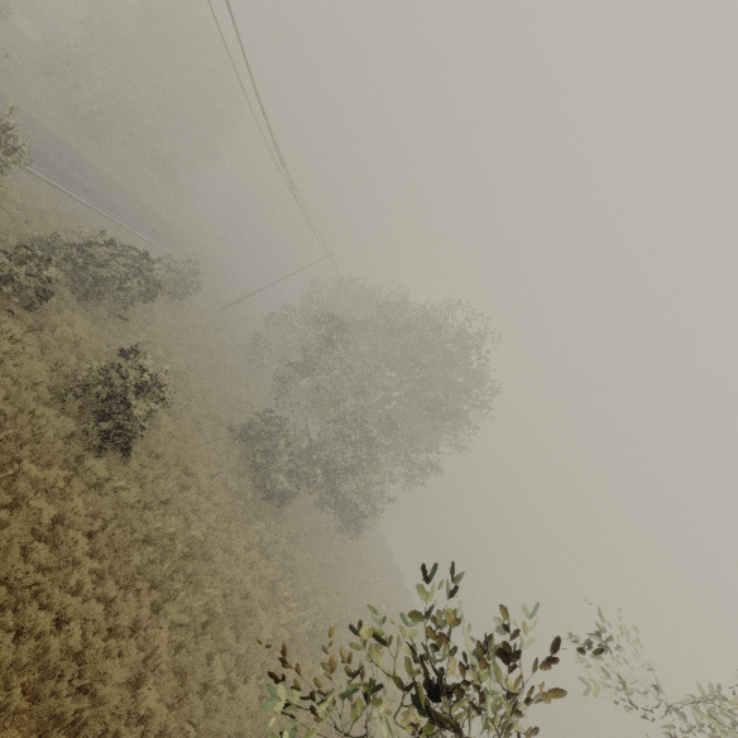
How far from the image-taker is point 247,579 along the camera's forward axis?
14976mm

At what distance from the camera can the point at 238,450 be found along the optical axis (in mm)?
21291

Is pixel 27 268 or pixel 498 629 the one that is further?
pixel 27 268

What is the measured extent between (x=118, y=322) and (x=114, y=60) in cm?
3280

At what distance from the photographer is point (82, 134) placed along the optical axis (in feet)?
102

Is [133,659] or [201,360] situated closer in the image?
[133,659]

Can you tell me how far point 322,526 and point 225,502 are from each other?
11.0m

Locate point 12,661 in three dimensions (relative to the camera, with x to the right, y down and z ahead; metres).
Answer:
(-6.40, 5.23, 7.48)

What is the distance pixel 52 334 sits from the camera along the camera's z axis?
1427 cm

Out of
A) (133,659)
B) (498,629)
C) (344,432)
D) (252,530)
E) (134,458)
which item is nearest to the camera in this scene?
(498,629)

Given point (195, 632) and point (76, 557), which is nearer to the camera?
point (76, 557)

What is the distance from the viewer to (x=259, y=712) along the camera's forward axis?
11.9 metres

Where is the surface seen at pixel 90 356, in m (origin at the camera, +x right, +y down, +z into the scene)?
(-10.04, -0.45, 14.67)

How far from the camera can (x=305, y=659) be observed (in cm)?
1530

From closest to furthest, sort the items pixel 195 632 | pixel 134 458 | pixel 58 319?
pixel 195 632, pixel 134 458, pixel 58 319

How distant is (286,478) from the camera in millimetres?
20919

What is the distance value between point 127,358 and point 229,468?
879 centimetres

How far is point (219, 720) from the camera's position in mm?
10329

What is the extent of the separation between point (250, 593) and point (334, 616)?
5989 mm
